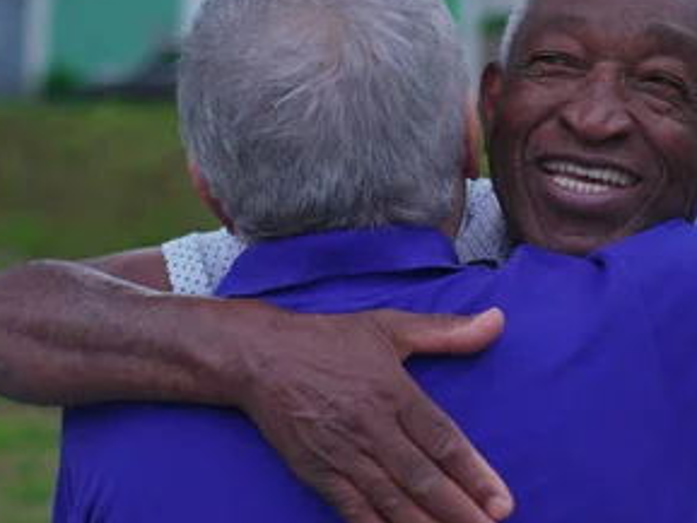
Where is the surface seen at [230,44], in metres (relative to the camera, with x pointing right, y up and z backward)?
(-0.12, 0.22, -2.13)

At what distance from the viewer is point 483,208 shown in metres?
2.63

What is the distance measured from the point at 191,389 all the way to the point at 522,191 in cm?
56

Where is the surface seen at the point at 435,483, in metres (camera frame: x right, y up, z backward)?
(0.09, -0.22, -2.05)

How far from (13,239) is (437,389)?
1425 centimetres

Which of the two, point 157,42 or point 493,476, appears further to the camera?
point 157,42

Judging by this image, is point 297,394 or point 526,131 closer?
point 297,394

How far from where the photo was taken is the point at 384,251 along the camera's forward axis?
214 cm

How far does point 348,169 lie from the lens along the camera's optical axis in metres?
2.11

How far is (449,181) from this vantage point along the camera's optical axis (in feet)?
7.18

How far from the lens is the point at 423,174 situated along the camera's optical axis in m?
2.14

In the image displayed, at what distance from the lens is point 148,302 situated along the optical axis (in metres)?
2.26

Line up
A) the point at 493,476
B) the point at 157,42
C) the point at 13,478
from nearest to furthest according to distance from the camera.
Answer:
1. the point at 493,476
2. the point at 13,478
3. the point at 157,42

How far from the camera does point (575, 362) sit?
6.81ft

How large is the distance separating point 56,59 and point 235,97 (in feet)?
107

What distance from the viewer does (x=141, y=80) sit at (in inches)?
1080

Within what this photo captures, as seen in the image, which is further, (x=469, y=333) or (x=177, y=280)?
(x=177, y=280)

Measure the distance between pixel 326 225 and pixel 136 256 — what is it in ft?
1.56

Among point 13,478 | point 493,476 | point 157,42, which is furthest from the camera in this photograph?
point 157,42

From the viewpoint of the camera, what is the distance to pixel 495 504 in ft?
6.73

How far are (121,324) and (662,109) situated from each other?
0.68 metres

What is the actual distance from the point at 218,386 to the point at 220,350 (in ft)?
0.12

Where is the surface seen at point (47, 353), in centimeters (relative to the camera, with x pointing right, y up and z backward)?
(-34, -10, -231)
